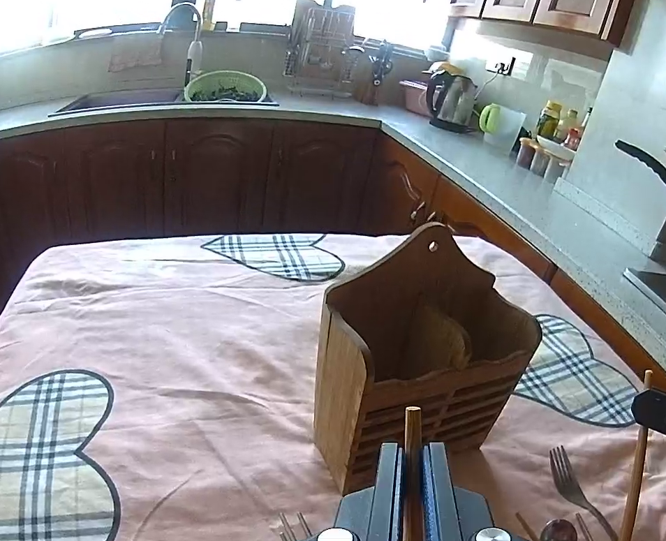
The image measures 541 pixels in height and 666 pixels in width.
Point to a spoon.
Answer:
(559, 538)

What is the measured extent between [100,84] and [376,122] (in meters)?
1.144

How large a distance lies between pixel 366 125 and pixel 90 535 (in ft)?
4.999

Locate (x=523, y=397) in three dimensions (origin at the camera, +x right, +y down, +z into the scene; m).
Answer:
(0.175, 0.116, 0.368)

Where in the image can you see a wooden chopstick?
(412, 539)

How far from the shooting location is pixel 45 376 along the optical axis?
0.342 meters

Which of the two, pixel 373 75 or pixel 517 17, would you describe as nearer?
pixel 517 17

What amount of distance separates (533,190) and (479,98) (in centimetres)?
94.1

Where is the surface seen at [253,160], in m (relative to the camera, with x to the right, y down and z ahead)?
(-0.287, -0.393, 1.513)

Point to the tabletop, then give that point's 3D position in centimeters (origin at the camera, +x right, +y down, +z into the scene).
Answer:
(183, 399), at (-13.3, 10.6, 35.5)

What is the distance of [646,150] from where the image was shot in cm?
82.4

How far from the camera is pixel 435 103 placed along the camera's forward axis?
5.561 ft

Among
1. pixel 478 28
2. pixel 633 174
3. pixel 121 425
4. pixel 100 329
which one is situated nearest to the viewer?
pixel 121 425

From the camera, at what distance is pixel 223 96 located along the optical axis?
1.600m

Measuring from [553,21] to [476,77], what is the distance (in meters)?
0.734

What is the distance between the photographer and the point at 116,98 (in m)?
1.522

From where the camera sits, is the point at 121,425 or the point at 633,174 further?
the point at 633,174

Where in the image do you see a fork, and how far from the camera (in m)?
(574, 486), 0.277 m

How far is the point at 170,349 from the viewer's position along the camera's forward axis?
1.370 feet

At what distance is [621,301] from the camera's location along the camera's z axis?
0.602 metres

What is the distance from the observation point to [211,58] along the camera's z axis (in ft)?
5.565

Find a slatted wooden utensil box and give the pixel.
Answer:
(420,385)
